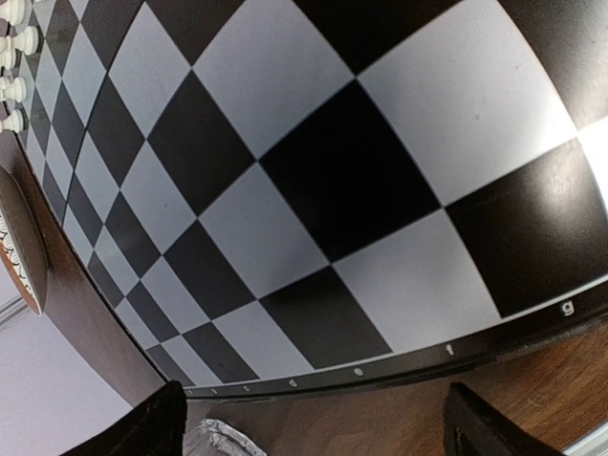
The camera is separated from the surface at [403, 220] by 6.8 centimeters.
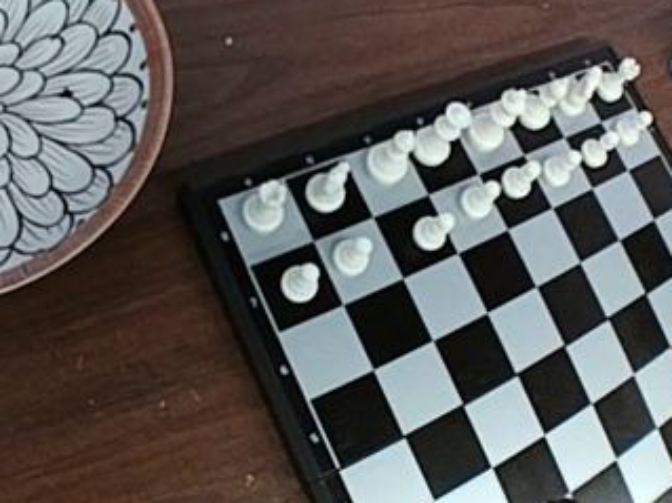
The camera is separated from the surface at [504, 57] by 40.0 centimeters.
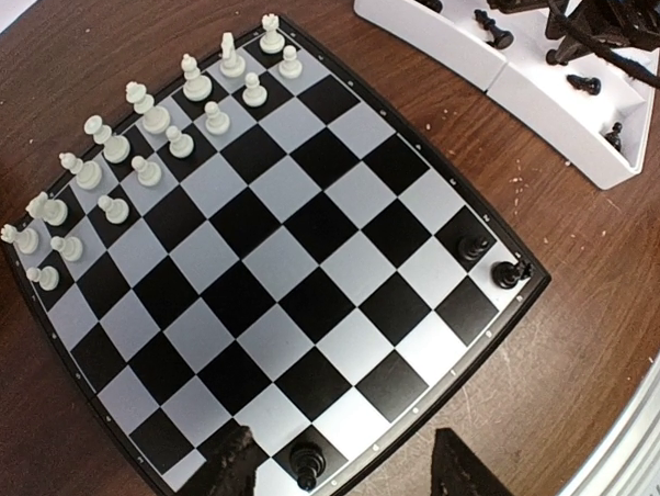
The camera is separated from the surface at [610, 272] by 23.5 centimeters.
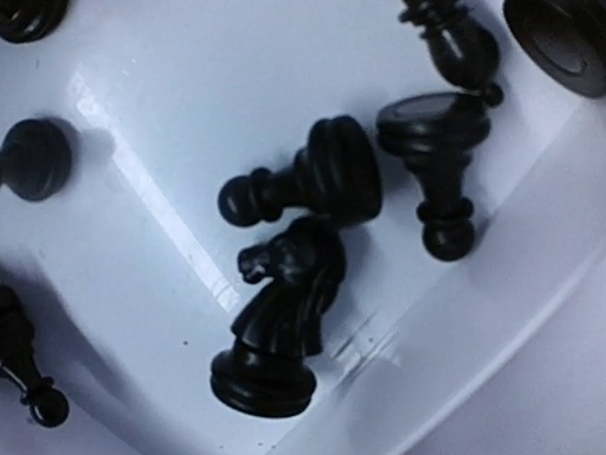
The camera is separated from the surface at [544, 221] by 6.1 centimeters.
